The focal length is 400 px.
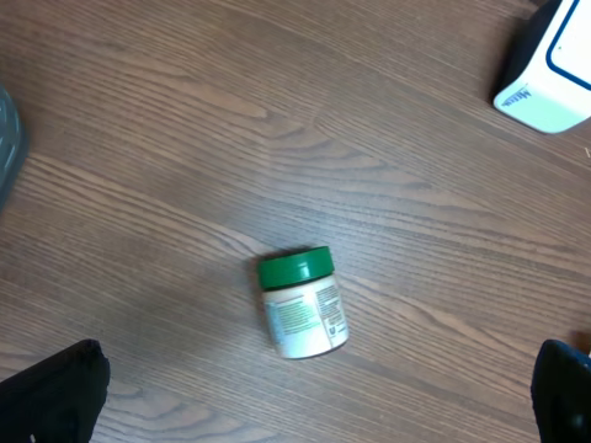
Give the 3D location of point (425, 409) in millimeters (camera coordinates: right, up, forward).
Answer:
(132, -191, 400)

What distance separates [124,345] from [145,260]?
7.7cm

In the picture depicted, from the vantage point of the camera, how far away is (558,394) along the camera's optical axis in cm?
8.3

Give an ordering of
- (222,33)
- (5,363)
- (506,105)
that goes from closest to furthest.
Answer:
(5,363) < (222,33) < (506,105)

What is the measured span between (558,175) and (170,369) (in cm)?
46.2

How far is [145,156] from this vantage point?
0.374 metres

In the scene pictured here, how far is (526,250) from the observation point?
43.3 centimetres

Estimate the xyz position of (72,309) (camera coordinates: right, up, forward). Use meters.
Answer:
(-0.197, -0.078, 0.353)

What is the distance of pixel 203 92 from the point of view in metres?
0.387

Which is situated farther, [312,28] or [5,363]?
[312,28]

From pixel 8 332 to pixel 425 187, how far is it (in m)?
0.412

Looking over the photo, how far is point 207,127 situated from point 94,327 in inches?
8.25

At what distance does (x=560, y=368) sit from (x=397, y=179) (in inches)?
13.55

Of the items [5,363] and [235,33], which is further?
[235,33]

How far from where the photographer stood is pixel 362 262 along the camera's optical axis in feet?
1.317

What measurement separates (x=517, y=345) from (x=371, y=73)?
1.085ft

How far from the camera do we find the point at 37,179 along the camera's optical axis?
0.357 metres

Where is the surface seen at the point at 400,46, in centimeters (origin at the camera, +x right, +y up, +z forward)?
(11.3, 18.9, 42.7)

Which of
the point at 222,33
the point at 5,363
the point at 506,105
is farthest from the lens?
the point at 506,105

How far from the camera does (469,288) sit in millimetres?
418

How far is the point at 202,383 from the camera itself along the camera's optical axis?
1.205ft

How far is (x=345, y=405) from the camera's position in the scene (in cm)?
38.8

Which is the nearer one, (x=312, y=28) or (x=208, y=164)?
(x=208, y=164)
